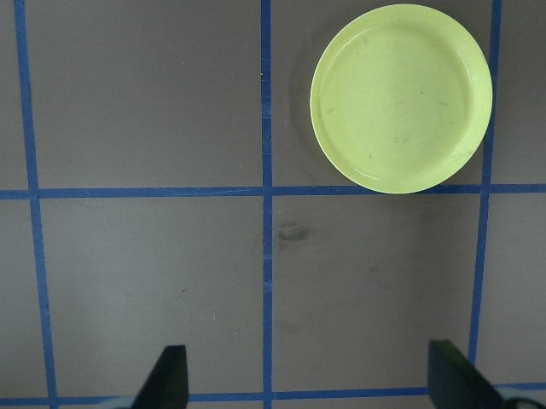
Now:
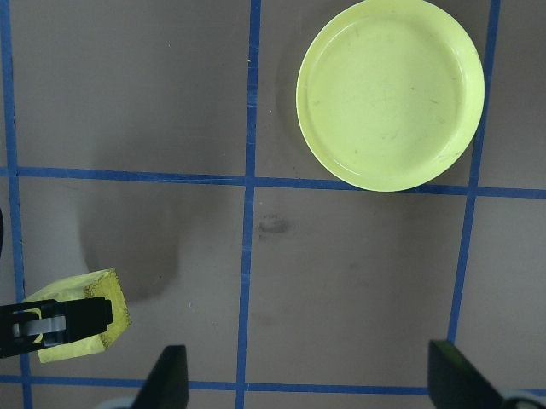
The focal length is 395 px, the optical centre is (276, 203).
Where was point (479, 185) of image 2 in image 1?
[492, 182]
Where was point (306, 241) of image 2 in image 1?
[326, 247]
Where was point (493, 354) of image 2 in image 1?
[516, 349]
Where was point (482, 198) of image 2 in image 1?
[495, 195]
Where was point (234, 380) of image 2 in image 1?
[260, 390]
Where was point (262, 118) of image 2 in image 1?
[277, 128]
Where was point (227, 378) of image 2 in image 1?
[254, 388]
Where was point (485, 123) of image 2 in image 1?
[495, 122]
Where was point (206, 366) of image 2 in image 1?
[233, 378]
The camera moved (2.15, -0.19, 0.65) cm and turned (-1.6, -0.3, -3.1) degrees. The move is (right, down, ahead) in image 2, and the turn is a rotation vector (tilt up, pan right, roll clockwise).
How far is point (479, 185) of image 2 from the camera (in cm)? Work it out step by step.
Match in image 1: (492, 182)
Lens distortion: small
With the camera's turn undone = (492, 182) rotated by (1.6, 0.3, 3.1) degrees = (496, 183)
Parallax in x = 496 − 479 = 17 px
Pixels from centre = 496 − 276 = 220 px
Depth = (focal length × move right − pixels from centre × move ahead) ÷ parallax = (395 × 2.15 − 220 × 0.65) ÷ 17 = (849.25 − 143) ÷ 17 = 706.25 ÷ 17 = 41.5 cm
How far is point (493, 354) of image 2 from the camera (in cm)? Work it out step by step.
Match in image 1: (516, 349)
Lens distortion: small
With the camera's turn undone = (516, 349) rotated by (1.6, 0.3, 3.1) degrees = (508, 350)
Parallax in x = 508 − 493 = 15 px
Pixels from centre = 508 − 276 = 232 px
Depth = (focal length × move right − pixels from centre × move ahead) ÷ parallax = (395 × 2.15 − 232 × 0.65) ÷ 15 = (849.25 − 150.8) ÷ 15 = 698.45 ÷ 15 = 46.6 cm
